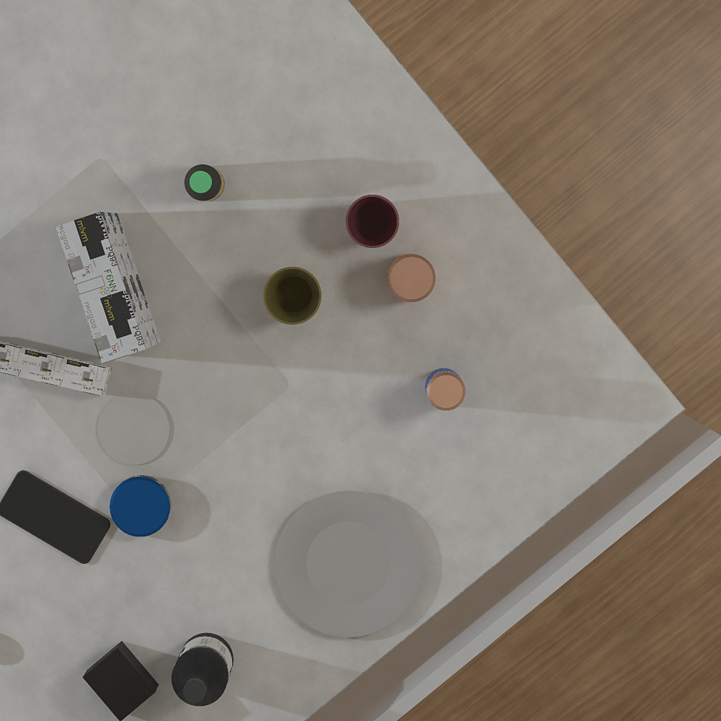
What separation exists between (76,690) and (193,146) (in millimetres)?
789

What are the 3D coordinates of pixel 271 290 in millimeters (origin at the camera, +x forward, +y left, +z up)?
(4226, 124, 98)

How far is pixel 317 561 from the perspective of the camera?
4290mm

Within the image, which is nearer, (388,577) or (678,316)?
(388,577)

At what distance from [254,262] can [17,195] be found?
0.346m

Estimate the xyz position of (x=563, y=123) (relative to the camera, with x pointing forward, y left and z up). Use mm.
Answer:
(5172, -346, 404)

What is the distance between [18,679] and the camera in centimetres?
430.2

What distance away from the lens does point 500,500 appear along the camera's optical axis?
428.9 cm

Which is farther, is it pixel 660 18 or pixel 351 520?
pixel 660 18

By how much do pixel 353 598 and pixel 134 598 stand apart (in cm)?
31.0

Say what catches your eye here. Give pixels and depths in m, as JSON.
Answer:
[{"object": "can", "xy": [411, 277], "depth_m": 4.155}]

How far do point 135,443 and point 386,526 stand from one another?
1.225ft

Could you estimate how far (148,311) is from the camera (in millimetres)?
4239

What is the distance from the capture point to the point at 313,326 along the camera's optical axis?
14.042 feet

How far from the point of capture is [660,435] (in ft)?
15.270

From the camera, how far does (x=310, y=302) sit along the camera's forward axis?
4271 mm

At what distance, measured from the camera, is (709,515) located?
5198 mm
